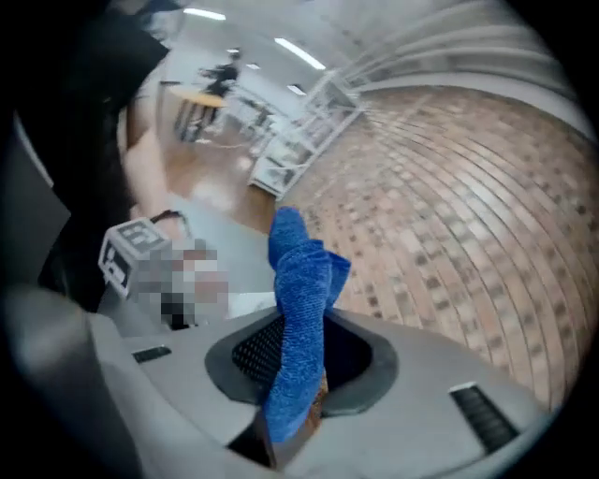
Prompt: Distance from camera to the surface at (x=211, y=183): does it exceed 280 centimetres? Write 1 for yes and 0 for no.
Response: 0

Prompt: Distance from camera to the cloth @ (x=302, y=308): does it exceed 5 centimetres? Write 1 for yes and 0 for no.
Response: 1

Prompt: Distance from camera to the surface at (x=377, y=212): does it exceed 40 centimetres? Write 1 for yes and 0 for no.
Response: 1

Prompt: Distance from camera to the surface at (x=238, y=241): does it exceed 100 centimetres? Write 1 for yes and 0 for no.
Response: 0

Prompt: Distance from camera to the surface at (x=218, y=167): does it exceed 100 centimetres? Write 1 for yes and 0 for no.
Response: 1

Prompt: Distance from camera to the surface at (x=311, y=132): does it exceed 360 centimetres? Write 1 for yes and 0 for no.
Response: 0

